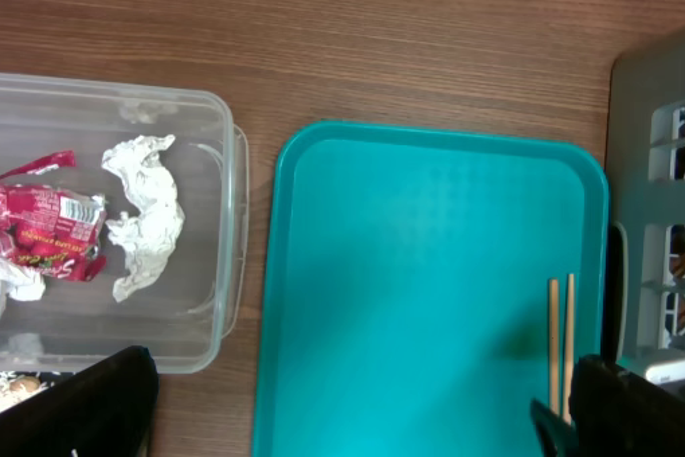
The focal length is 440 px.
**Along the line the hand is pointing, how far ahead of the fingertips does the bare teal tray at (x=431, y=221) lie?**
28.8 cm.

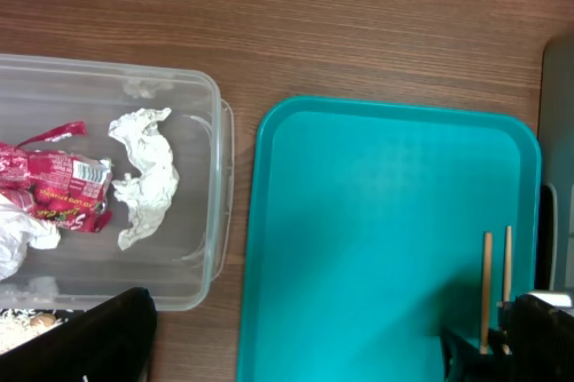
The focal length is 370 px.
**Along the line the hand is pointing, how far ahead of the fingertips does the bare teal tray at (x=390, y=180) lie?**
28.8 cm.

